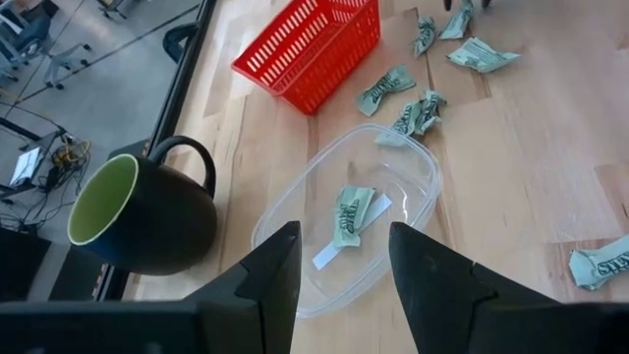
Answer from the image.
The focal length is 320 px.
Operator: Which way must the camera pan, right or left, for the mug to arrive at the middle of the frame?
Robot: Left.
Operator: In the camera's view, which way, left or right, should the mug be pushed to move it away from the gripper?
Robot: Left.
